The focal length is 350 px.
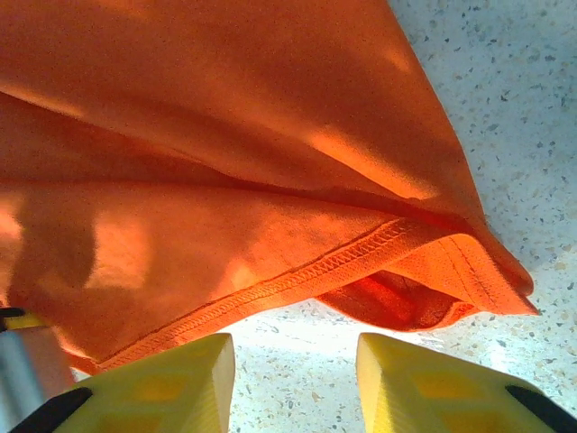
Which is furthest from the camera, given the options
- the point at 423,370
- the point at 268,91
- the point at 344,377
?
the point at 344,377

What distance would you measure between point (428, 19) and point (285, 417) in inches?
8.76

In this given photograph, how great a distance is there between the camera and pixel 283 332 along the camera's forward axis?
0.200m

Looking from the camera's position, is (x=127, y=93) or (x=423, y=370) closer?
(x=423, y=370)

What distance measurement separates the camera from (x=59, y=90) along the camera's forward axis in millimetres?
203

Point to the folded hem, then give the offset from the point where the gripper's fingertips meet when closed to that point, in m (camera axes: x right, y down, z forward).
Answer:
(315,271), offset (0.011, -0.010, 0.076)

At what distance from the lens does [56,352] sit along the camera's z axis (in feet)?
0.531

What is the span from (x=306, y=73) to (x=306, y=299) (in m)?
0.109

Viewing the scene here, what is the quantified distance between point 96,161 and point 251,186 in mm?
103

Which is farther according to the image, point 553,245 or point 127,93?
point 127,93

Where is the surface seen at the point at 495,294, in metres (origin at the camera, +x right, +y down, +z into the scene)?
(0.085, 0.031, 0.144)

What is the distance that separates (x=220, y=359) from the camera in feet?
0.257

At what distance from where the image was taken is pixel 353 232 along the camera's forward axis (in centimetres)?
15.8

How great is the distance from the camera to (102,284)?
219 mm

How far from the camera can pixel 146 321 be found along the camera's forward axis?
22.0 cm

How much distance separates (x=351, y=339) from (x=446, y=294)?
5.7 centimetres

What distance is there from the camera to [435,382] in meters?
0.072

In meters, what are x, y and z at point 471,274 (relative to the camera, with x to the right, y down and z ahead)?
(0.075, 0.022, 0.144)
